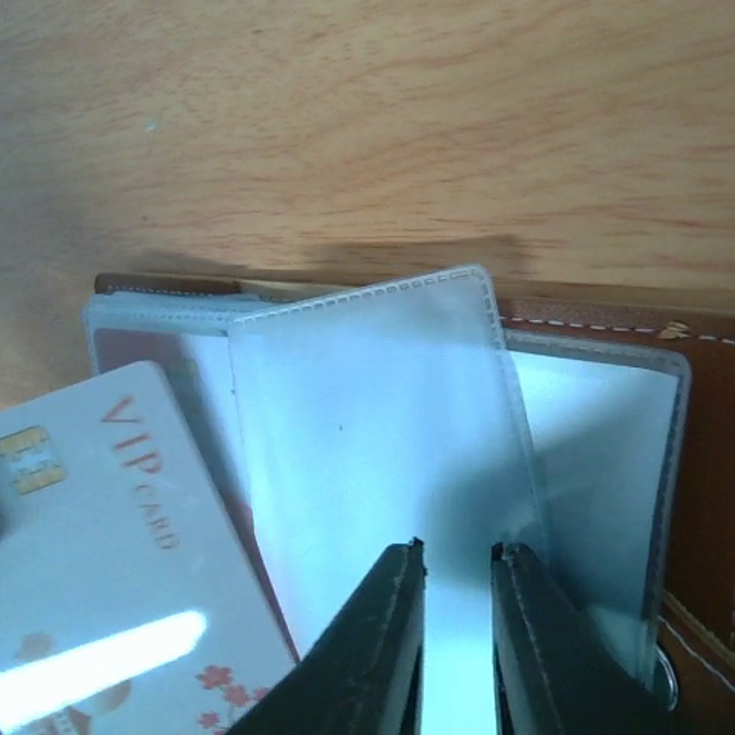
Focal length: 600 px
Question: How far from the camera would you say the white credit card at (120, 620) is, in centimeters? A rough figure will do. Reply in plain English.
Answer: The white credit card at (120, 620) has a depth from the camera of 11 cm.

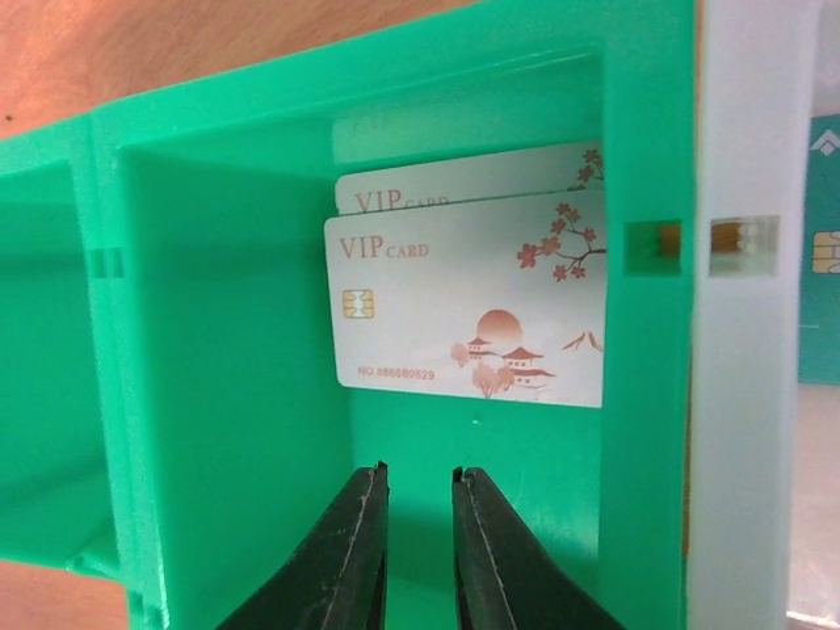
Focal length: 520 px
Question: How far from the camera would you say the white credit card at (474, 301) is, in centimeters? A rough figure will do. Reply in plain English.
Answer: The white credit card at (474, 301) has a depth from the camera of 14 cm.

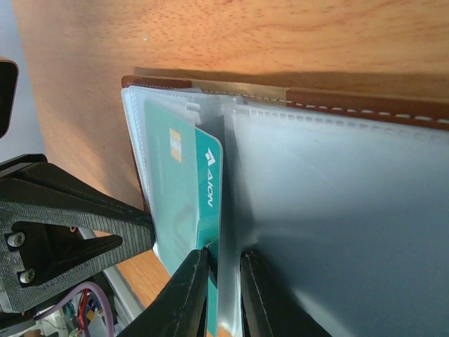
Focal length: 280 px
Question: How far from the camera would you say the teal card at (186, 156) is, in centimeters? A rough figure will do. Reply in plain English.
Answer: The teal card at (186, 156) has a depth from the camera of 9 cm.

